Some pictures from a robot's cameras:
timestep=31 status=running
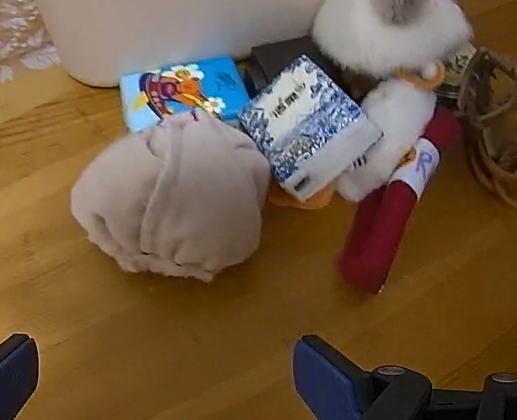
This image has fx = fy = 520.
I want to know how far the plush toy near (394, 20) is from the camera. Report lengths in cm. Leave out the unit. 22.2
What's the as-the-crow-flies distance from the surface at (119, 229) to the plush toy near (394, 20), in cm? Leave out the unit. 15.1
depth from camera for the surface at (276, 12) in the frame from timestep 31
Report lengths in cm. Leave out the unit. 26.9
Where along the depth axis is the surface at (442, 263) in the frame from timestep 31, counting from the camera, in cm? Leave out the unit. 24.7
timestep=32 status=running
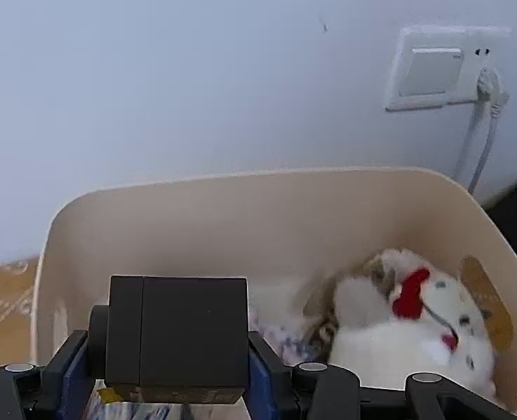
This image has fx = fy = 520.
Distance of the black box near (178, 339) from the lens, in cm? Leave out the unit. 12.7
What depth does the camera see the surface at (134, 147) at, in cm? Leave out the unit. 40.4
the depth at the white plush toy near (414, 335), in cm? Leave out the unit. 26.1
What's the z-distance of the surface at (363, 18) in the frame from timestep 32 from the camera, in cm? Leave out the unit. 41.9
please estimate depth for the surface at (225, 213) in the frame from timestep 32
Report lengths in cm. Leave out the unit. 36.4
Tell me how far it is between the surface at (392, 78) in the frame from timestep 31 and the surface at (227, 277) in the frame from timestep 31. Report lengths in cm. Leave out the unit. 12.3
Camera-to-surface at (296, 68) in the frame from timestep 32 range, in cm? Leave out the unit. 42.4
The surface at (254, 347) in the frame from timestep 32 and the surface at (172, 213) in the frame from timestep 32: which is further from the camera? surface at (172, 213) in the frame from timestep 32
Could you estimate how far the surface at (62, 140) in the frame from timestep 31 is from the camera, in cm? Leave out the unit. 27.8
